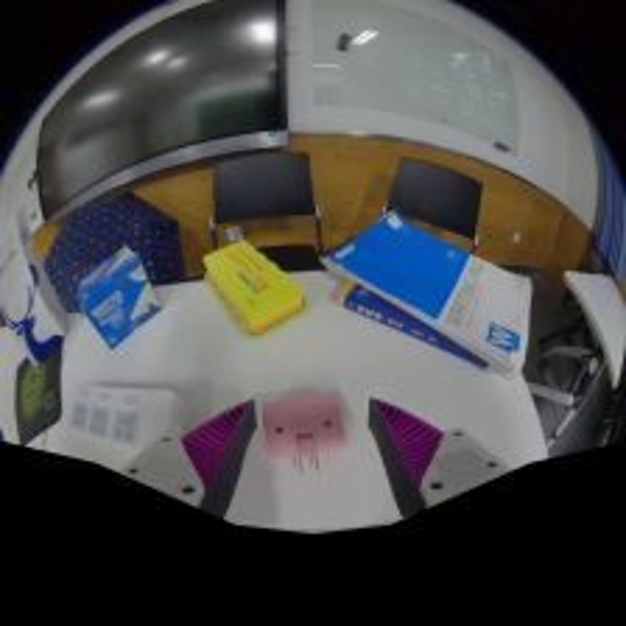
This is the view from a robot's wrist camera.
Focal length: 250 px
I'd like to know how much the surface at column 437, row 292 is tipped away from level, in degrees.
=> Around 2 deg.
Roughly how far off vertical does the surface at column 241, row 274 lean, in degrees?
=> Around 89 deg.
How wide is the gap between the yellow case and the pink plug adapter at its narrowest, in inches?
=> Around 4.0 inches.
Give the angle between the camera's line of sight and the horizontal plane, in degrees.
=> Around 45 deg.
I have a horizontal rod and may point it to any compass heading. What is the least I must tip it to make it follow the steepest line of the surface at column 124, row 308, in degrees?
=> Around 88 deg.
